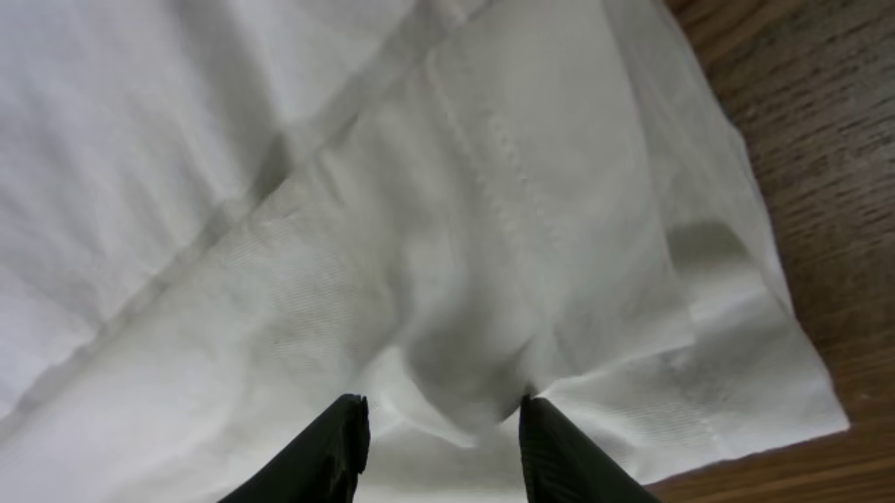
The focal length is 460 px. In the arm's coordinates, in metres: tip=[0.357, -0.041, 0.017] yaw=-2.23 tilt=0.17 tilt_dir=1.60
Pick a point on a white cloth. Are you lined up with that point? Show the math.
White cloth: at (505, 239)
Going straight down, the gripper lands at: (453, 353)
Offset right in the picture ≈ 0.010 m
Offset up in the picture ≈ 0.030 m
Picture right, in the arm's axes = (cos(yaw), sin(yaw)) = (cos(-2.23), sin(-2.23)) = (-0.612, -0.790)
Picture up, in the arm's axes = (-sin(yaw), cos(yaw)) = (0.790, -0.612)
Move = offset right × picture right + offset up × picture up = 0.010 × (-0.612, -0.790) + 0.030 × (0.790, -0.612) = (0.018, -0.026) m
Goal = tip + move = (0.357, -0.041) + (0.018, -0.026) = (0.375, -0.067) m
Length of the move = √(0.018² + (-0.026)²) = 0.032 m
Lined up (within 0.02 m)? 0.032 ≥ 0.02, so no
